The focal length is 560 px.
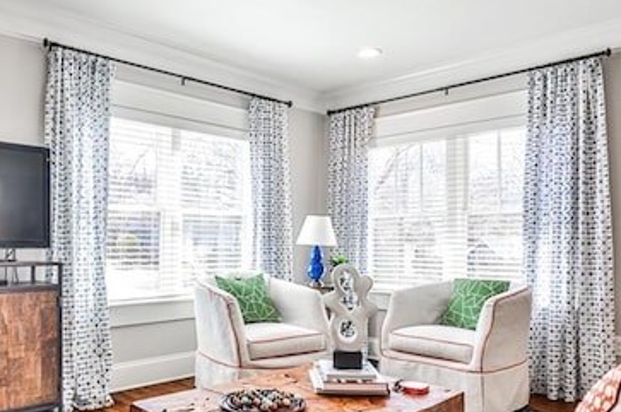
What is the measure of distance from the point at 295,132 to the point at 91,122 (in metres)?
2.13

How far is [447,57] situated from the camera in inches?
182

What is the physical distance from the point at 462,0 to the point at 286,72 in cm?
167

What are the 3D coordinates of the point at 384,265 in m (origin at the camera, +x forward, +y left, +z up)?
(5.09, -0.63, -0.54)

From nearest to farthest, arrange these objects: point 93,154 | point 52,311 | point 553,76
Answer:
1. point 52,311
2. point 93,154
3. point 553,76

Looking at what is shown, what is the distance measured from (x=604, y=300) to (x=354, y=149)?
2308 millimetres

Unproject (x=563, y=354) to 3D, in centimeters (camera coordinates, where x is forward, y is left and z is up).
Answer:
(404, -170, -103)

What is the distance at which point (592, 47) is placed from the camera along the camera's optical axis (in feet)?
13.6

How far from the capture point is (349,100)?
5.41 metres

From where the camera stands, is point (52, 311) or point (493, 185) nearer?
point (52, 311)

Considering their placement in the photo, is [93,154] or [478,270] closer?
[93,154]

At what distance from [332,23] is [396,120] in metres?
1.47

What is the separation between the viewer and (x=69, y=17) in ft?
11.5

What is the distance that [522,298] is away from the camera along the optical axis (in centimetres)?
366

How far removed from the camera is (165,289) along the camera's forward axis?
4178 millimetres

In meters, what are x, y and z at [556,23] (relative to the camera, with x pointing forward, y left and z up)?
(4.02, -1.55, 1.16)

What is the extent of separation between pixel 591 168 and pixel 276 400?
2.95 meters

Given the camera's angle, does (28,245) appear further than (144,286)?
No

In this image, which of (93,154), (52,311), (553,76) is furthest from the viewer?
(553,76)

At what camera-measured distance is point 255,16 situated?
3.66m

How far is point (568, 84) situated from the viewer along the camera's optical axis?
418 centimetres

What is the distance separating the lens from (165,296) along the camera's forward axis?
13.6ft

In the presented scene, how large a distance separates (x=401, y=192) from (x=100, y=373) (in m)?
2.94
